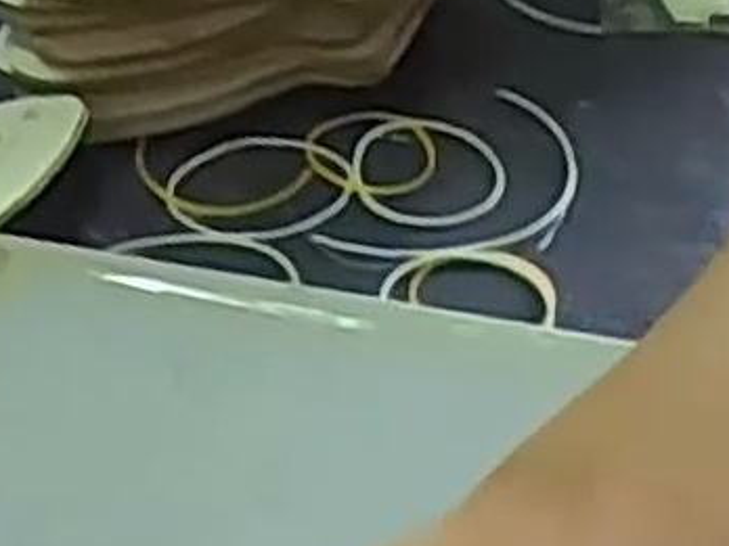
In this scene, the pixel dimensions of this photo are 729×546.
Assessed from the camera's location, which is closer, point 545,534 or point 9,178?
point 545,534

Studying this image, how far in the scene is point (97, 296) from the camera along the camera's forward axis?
426 millimetres

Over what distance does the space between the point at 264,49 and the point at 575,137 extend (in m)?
0.11

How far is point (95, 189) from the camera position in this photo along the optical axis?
0.50 metres

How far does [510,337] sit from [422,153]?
0.377 feet

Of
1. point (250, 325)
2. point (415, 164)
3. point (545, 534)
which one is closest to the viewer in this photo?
point (545, 534)

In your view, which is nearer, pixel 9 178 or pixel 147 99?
pixel 9 178

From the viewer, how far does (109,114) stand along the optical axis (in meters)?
0.52

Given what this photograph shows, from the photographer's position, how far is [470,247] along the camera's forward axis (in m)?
0.48

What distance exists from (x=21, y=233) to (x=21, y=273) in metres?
0.02

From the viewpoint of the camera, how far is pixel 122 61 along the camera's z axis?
511 millimetres

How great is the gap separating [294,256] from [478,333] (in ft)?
0.26

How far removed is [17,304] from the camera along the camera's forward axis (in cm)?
42.1

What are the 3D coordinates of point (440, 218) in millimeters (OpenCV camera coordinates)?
(24, -17, 491)

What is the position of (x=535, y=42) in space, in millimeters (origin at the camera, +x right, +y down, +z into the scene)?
(64, -87, 579)

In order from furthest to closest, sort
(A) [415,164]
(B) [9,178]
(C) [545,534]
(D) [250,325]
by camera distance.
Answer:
(A) [415,164]
(B) [9,178]
(D) [250,325]
(C) [545,534]

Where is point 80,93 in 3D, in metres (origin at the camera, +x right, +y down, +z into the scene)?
(-0.095, -0.060, 0.511)

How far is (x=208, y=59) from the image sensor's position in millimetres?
523

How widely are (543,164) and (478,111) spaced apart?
3.4 centimetres

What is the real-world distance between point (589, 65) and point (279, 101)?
0.12 meters

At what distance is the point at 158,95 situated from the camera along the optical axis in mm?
520

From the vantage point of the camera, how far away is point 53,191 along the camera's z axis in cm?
47.6

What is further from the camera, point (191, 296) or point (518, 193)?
point (518, 193)
